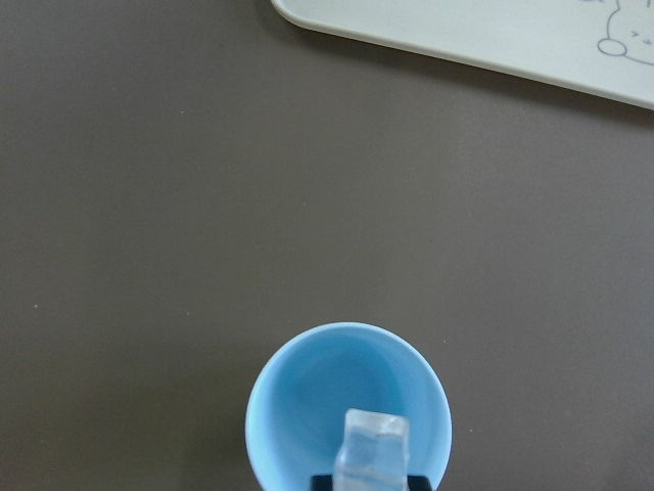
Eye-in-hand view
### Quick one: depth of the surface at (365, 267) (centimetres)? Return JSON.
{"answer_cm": 27.3}

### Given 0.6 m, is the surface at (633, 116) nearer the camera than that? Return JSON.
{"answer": true}

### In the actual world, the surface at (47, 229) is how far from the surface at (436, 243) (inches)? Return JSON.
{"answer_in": 8.9}

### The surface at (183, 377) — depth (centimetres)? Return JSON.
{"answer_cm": 25.7}

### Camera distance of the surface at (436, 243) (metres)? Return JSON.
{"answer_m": 0.277}

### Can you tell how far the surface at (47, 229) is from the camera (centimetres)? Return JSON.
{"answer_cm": 27.0}

